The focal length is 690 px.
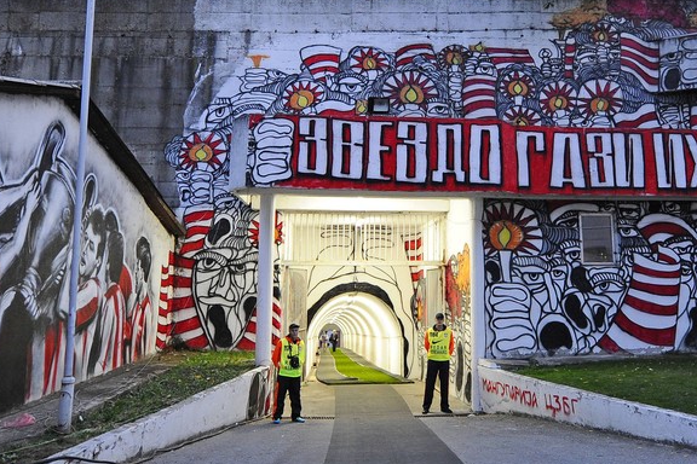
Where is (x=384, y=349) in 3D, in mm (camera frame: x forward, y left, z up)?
(26117, -1328, -4453)

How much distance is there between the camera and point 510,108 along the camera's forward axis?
61.7 feet

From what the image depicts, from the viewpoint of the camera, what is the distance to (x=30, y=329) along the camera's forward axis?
898 centimetres

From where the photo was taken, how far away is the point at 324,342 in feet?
155

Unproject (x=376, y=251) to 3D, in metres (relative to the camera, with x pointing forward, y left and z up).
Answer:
(17.14, -0.69, -0.50)

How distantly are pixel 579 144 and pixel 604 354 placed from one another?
4.26 metres

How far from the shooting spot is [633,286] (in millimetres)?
14415

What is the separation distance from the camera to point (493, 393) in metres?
13.0

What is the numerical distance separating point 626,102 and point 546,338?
825 cm

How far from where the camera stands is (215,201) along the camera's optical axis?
17.9m

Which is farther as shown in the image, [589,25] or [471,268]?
[589,25]

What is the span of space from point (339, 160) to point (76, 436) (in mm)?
7225

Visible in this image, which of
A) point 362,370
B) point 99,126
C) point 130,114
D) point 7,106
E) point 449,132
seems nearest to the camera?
point 7,106

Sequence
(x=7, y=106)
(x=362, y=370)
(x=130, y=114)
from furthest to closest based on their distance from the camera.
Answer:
(x=362, y=370), (x=130, y=114), (x=7, y=106)

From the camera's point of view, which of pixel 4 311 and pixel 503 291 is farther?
pixel 503 291

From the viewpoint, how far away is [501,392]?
12.6m

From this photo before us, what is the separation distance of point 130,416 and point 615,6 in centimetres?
1722

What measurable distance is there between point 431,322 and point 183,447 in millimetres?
10063

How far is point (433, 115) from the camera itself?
1886 centimetres

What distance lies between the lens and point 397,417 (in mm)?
12417

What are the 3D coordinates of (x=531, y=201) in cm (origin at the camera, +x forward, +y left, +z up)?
(1423, -373, 63)

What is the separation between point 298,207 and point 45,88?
6.90 metres
